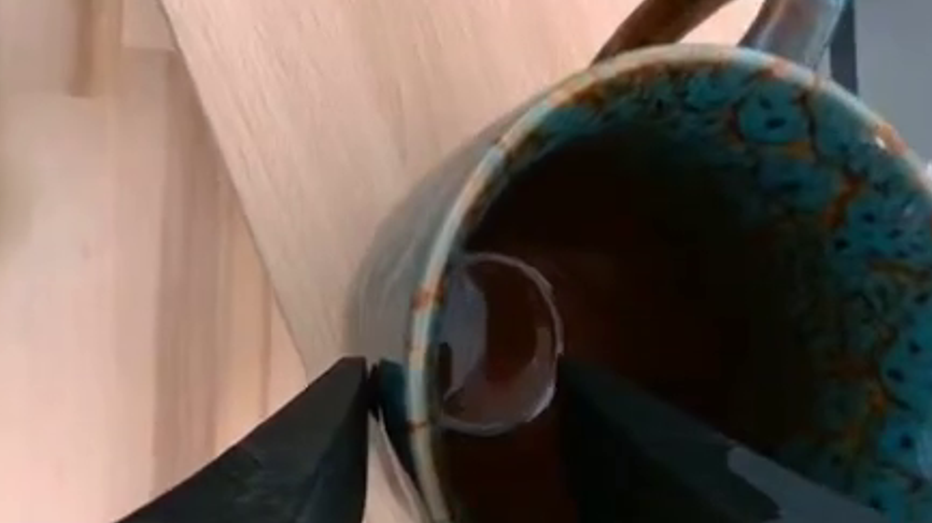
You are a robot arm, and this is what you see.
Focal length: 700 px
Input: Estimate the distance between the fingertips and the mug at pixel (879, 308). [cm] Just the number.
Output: 6.9
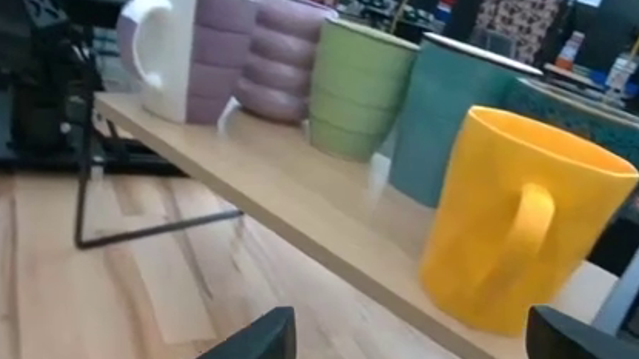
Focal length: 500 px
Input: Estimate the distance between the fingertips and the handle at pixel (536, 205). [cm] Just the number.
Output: 11.7
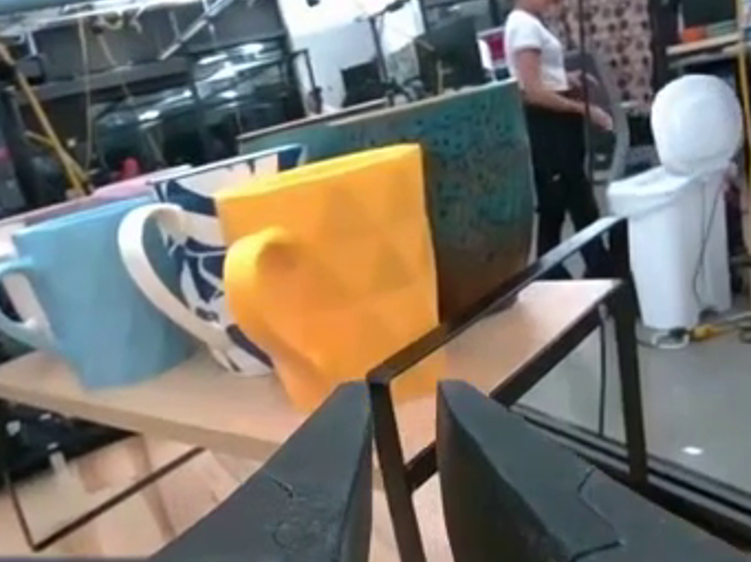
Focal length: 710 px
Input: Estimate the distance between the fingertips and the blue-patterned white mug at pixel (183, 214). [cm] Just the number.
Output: 25.0
